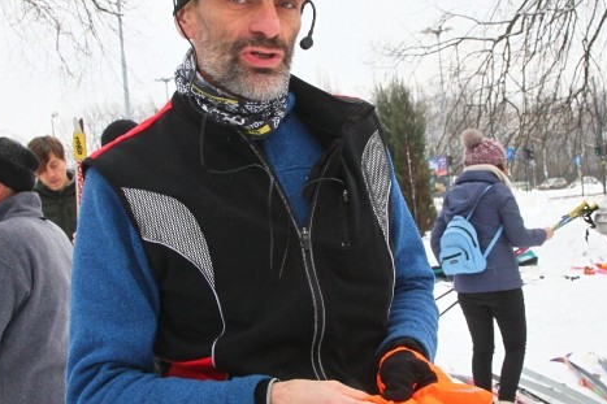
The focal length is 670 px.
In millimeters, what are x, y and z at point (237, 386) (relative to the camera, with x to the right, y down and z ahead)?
(-125, 348, 1255)

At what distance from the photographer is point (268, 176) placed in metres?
1.48

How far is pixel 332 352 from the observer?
56.7 inches

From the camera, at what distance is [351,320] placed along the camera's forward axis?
1.48 metres

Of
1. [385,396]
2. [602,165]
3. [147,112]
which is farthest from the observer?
[147,112]

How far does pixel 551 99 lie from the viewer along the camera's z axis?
1170 centimetres

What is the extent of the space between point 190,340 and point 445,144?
1044 cm

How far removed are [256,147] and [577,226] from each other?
1538 cm

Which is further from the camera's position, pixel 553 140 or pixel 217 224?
pixel 553 140

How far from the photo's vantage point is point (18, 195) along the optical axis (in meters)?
2.97

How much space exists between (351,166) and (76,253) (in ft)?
2.11

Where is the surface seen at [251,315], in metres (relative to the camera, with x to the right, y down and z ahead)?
(-0.11, 0.23, 1.36)

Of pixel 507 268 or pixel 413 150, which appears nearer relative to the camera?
pixel 507 268

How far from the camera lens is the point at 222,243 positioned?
1.38m

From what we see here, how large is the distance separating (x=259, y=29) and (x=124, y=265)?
577 millimetres

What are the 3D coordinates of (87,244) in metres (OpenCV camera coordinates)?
(-0.44, 0.09, 1.37)

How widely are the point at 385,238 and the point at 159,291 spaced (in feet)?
1.76

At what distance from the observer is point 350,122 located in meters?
1.61

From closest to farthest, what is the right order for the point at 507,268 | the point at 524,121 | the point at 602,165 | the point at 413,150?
the point at 507,268 < the point at 524,121 < the point at 413,150 < the point at 602,165

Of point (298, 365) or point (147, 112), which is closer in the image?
point (298, 365)

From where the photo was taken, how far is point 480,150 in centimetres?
509

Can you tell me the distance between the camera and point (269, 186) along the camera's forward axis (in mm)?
1469

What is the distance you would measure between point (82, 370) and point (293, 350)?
42cm
